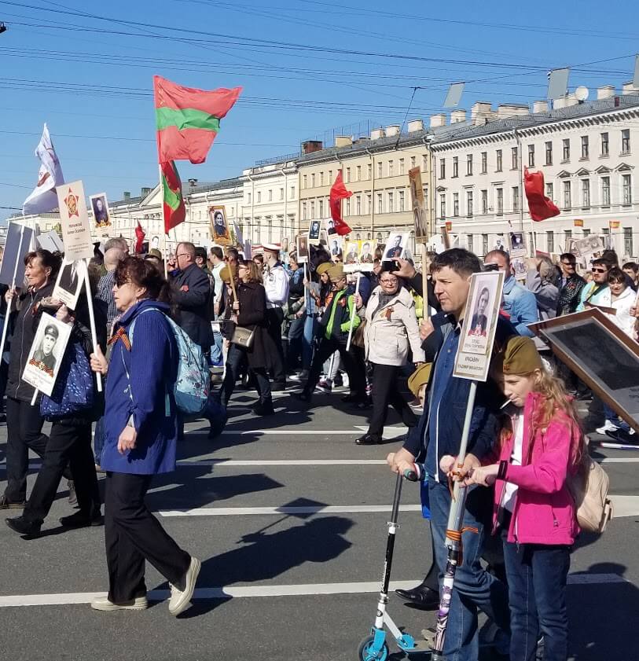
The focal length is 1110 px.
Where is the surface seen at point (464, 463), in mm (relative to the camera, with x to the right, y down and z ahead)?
(570, 521, 4352)

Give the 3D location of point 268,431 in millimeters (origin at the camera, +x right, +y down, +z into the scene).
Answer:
(-555, 1101, 12055)

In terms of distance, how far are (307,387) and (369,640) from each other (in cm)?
964

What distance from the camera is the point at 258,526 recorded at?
7.61m

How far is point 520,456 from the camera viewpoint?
14.7 feet

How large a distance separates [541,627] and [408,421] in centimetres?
690

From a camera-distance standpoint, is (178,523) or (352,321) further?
(352,321)

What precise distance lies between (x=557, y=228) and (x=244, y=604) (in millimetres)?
70895

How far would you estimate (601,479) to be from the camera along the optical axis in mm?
4496

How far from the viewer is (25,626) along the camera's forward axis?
544 cm

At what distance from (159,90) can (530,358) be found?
9851 millimetres

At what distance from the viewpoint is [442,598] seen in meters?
4.43

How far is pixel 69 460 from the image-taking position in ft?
23.7

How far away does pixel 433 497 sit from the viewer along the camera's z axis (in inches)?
190

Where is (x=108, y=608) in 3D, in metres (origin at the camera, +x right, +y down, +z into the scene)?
(-1.08, 1.43, 5.69)

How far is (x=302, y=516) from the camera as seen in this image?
7914 millimetres

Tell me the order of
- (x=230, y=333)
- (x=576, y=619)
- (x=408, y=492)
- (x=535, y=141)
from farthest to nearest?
1. (x=535, y=141)
2. (x=230, y=333)
3. (x=408, y=492)
4. (x=576, y=619)

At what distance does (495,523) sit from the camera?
458 centimetres

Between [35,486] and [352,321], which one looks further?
[352,321]

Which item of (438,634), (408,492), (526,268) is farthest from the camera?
(526,268)

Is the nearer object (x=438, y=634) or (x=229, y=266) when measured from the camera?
(x=438, y=634)

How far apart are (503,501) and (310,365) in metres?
10.5

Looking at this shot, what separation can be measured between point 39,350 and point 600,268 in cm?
772
